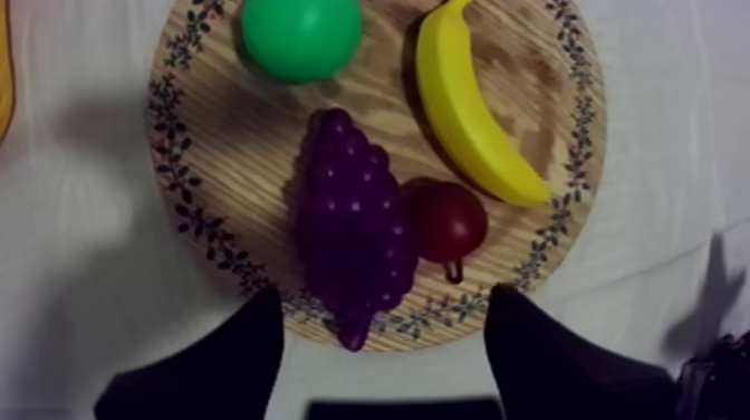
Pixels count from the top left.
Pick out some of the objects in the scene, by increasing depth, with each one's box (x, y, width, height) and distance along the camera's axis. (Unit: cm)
green ball: [241, 0, 122, 83]; 20.3 cm
purple grape bunch: [296, 108, 123, 243]; 22.8 cm
yellow object: [416, 0, 134, 207]; 24.5 cm
red cherry: [408, 182, 81, 99]; 24.6 cm
round wooden plate: [147, 0, 459, 351]; 25.1 cm

